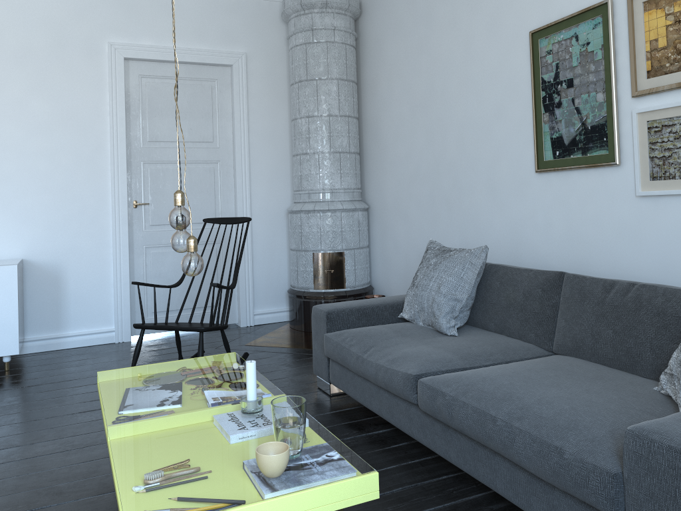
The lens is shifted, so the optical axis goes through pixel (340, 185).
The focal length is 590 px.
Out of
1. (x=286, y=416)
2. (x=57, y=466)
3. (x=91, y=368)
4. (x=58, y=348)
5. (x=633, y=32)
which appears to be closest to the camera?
(x=286, y=416)

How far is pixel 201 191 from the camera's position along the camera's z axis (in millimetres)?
5188

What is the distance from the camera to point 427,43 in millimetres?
4350

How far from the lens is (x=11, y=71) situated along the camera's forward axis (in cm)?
455

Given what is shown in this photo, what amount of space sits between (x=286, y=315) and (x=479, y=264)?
8.99ft

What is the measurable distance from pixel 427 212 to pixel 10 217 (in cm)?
319

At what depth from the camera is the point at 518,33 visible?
348cm

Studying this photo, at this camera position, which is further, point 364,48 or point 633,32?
point 364,48

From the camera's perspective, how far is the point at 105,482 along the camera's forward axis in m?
2.34

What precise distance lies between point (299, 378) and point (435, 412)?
5.11 ft

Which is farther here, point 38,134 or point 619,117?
point 38,134

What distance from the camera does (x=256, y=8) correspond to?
5.41 m

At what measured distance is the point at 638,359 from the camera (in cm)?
227

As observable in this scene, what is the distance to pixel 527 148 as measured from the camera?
343cm

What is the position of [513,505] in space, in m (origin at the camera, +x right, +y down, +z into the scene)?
(0.61, 1.13, 2.06)

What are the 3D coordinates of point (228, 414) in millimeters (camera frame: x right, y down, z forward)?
(-1762, 3591, 9208)

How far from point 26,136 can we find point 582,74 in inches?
158

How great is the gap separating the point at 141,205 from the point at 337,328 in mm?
2454

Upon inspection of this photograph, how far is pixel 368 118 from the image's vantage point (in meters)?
5.23

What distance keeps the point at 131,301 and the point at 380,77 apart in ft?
9.27

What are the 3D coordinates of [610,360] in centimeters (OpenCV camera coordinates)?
(110, 71, 239)

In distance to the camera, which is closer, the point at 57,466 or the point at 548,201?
the point at 57,466

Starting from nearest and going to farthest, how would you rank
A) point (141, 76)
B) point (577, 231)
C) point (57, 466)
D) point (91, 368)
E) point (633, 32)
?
point (57, 466), point (633, 32), point (577, 231), point (91, 368), point (141, 76)
